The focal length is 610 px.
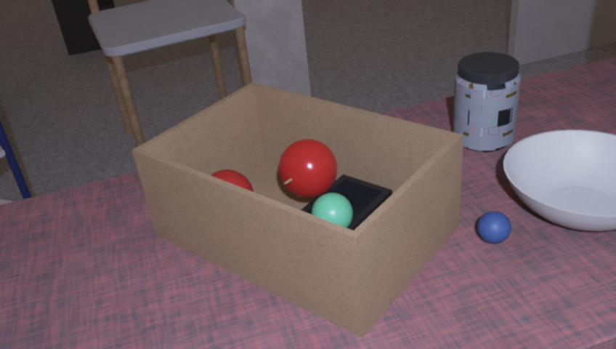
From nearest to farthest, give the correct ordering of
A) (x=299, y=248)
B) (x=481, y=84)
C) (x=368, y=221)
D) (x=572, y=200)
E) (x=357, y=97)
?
1. (x=368, y=221)
2. (x=299, y=248)
3. (x=572, y=200)
4. (x=481, y=84)
5. (x=357, y=97)

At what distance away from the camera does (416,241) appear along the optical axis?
24.36 inches

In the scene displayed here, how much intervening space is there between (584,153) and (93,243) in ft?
2.002

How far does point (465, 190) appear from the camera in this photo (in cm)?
76.3

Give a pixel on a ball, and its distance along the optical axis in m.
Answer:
(494,227), 0.652 m

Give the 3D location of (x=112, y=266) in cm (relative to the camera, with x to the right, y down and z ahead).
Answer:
(-22.4, 10.5, 70.3)

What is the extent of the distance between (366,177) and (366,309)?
220mm

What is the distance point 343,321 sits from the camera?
0.585 metres

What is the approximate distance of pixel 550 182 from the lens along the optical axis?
74.9 cm

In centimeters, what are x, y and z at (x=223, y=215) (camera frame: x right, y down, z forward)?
(-8.7, 4.2, 62.8)

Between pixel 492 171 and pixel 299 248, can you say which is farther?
pixel 492 171

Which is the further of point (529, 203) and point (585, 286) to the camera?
point (529, 203)

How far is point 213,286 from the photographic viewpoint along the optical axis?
65.9 centimetres

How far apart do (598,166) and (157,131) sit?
181.4 centimetres

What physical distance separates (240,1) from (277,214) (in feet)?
5.596

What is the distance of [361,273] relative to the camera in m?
0.540

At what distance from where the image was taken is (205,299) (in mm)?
643

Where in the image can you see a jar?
[486,100]

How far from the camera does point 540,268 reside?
63.4cm
